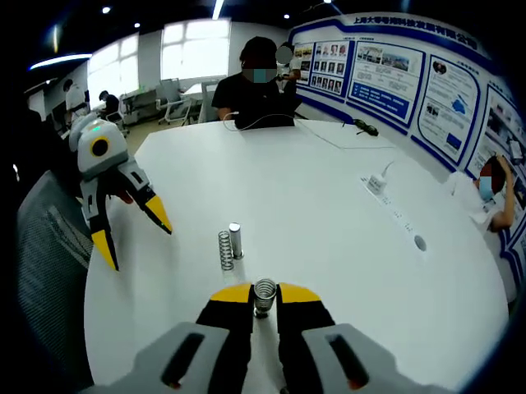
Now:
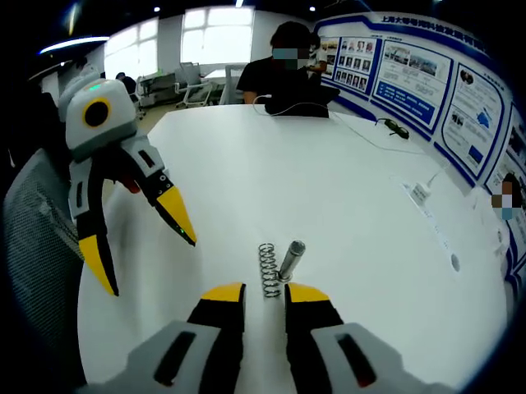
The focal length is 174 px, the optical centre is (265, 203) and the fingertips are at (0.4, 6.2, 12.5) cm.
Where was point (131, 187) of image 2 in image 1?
[126, 199]
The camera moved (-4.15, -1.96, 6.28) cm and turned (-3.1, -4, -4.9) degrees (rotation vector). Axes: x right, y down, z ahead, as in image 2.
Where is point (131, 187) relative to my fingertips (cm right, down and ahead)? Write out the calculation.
Match in image 1: (126, 199)
Lens distortion: too large to triangulate
Estimated depth ≈ 15.7 cm
Right of the camera ≈ -15.6 cm
Down from the camera ≈ -1.8 cm
Offset = (right, down, depth) − fingertips = (-15.6, -1.8, 15.7) − (0.4, 6.2, 12.5) = (-16.0, -8.0, 3.2) cm
Between the fingers? no
